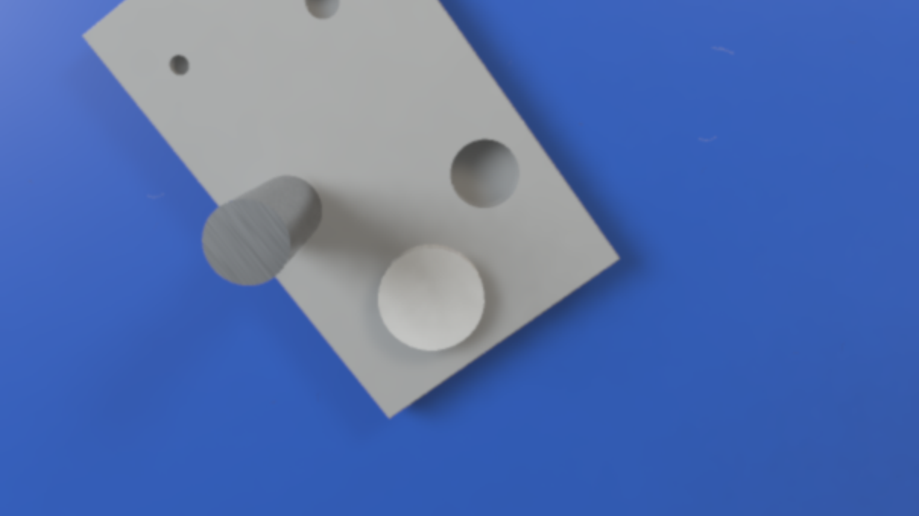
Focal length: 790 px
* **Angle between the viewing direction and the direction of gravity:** 12 degrees
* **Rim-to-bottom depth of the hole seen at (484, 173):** 1.3 centimeters
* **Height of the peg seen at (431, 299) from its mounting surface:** 0.7 centimeters
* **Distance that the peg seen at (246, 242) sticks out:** 6.5 centimeters
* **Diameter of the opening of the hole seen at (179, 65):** 0.7 centimeters
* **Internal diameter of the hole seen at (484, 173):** 2.5 centimeters
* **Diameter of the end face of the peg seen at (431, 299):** 3.9 centimeters
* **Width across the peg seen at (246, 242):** 2.6 centimeters
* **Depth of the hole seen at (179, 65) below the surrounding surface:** 0.5 centimeters
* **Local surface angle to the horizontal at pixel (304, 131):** 0 degrees
